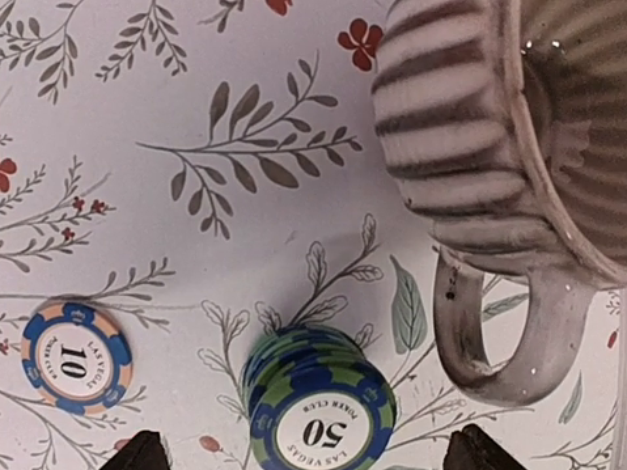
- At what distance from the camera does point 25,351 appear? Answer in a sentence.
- The camera is separated from point 25,351 by 12 cm.
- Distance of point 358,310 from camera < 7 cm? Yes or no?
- no
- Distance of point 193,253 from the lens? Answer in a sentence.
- The camera is separated from point 193,253 by 13 cm.
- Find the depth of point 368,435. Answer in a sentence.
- The distance from the camera to point 368,435 is 11 cm.
